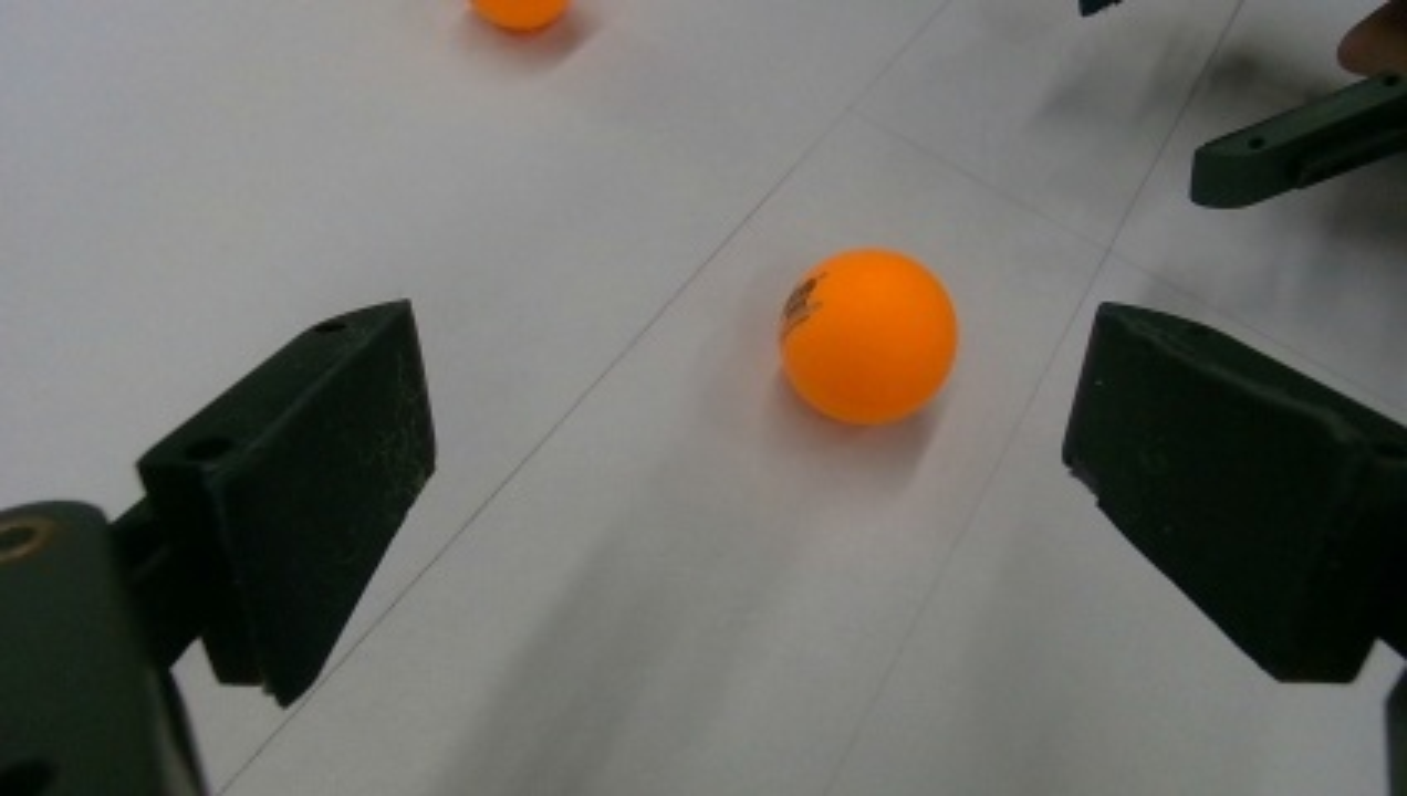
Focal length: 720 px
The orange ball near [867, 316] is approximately 3.8 cm in width.
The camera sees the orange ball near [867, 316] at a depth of 15.0 cm.
